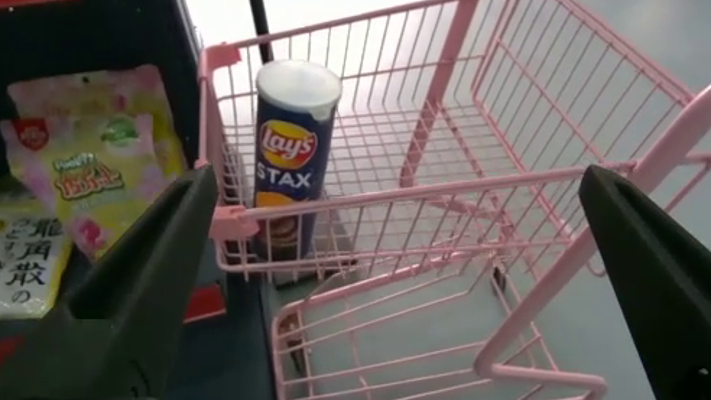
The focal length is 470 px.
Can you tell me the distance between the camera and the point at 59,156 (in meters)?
0.534

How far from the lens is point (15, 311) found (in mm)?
566

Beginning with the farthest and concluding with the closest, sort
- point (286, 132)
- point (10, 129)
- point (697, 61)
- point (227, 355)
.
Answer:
point (697, 61) → point (227, 355) → point (10, 129) → point (286, 132)

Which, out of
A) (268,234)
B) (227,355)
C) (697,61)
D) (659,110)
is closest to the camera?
(268,234)

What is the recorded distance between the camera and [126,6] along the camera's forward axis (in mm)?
558

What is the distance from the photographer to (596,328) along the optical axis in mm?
1123

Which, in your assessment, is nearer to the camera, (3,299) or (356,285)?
(3,299)

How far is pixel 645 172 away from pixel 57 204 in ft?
2.047

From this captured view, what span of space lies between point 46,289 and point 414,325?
29.80 inches

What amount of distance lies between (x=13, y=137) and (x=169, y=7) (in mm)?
231

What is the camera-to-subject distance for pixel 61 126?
20.85 inches

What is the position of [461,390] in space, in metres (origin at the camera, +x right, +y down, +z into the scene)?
(0.224, 0.406, 0.998)

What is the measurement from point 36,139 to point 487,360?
0.622 meters

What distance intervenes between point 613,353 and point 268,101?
3.526 ft

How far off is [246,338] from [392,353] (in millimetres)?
327

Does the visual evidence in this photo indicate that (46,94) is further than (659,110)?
No

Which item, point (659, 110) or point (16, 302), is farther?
point (659, 110)

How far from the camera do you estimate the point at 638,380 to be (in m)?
1.044

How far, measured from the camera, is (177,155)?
661 mm

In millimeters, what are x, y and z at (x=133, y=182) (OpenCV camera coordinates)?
(-258, -20, 548)

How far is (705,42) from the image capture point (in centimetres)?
213.4

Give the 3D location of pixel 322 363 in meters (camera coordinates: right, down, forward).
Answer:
(-0.073, 0.362, 1.042)

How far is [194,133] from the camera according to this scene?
0.657 meters
